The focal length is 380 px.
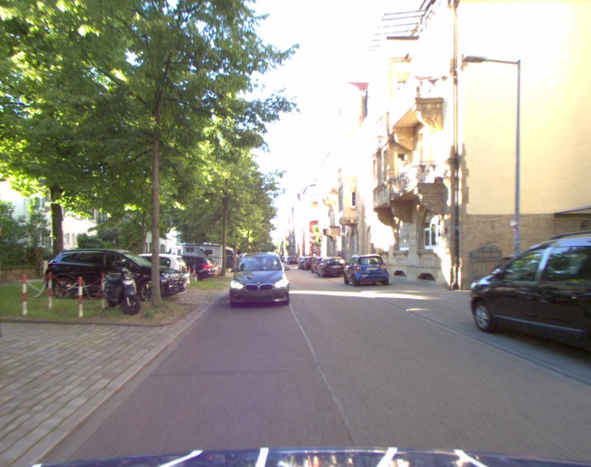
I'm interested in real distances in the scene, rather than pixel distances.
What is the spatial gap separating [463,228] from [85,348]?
1421cm

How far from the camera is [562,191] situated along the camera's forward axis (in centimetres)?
1610

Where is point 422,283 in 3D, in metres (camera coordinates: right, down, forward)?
(5.94, 2.46, 18.52)

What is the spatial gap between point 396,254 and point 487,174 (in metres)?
7.62

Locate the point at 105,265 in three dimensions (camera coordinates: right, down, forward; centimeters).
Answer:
(-599, 102, 1134)

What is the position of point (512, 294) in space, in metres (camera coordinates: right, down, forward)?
(3.63, 1.05, 6.71)

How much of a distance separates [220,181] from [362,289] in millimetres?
9745

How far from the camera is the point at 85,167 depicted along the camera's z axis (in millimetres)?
9756

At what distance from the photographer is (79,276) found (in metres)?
11.1

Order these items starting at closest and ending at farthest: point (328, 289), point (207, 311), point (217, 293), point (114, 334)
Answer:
point (114, 334) → point (207, 311) → point (217, 293) → point (328, 289)

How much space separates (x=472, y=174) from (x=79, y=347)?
15057 mm

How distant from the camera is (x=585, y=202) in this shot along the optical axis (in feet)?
53.1

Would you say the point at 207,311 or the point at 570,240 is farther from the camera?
the point at 570,240

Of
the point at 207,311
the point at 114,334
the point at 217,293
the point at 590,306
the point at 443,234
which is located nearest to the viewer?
the point at 590,306

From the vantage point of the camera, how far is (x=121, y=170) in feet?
32.1

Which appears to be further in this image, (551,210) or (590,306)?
(551,210)

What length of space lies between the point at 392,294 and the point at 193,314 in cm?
859

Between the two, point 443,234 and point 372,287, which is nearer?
point 443,234

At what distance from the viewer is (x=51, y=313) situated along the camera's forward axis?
347 inches

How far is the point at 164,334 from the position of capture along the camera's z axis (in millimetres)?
7554

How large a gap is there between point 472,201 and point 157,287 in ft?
41.4

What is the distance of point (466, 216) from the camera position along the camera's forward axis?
15782mm

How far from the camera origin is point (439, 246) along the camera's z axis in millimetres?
17502
